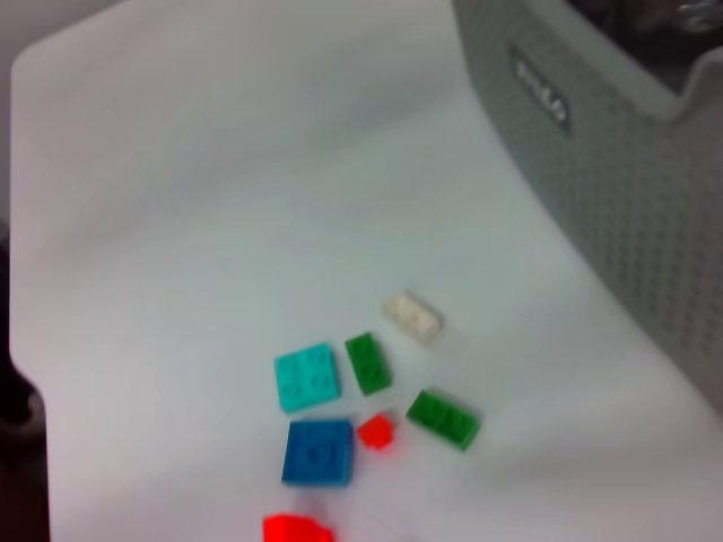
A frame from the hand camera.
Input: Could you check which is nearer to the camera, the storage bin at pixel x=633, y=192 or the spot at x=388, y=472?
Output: storage bin at pixel x=633, y=192
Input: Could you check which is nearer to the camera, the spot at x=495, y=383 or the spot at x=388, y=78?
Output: spot at x=495, y=383
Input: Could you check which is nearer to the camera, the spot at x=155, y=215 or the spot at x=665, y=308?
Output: spot at x=665, y=308
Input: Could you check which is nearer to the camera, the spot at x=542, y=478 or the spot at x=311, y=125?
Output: spot at x=542, y=478
